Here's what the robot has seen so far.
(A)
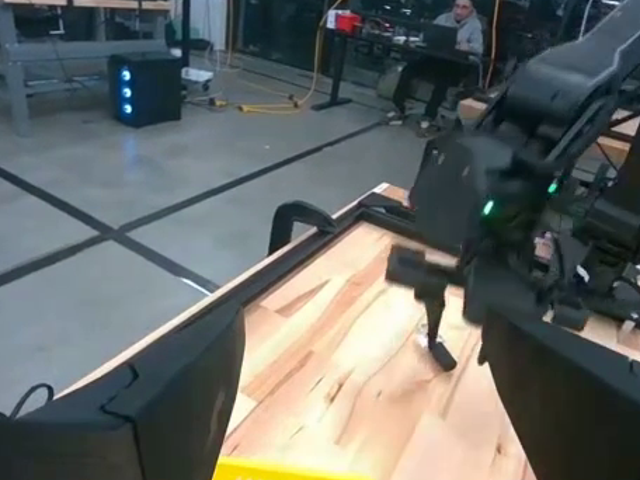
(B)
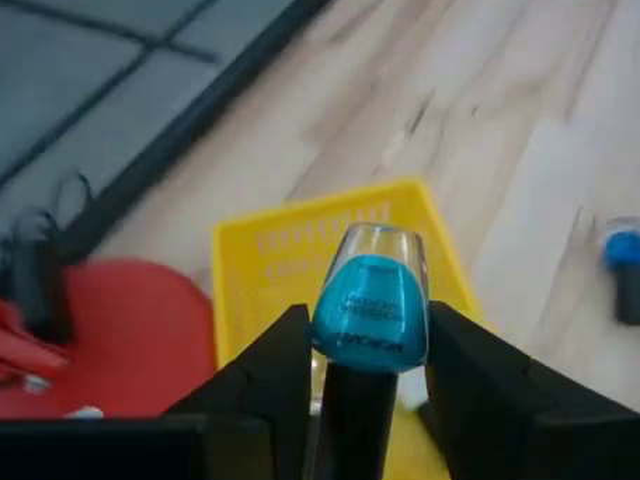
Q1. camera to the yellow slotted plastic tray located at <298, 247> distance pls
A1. Around 0.8 ft.

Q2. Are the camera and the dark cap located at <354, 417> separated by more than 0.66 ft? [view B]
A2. No

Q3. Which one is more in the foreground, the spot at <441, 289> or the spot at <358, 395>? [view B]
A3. The spot at <358, 395>.

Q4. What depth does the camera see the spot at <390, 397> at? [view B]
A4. Maybe 0.3 ft.

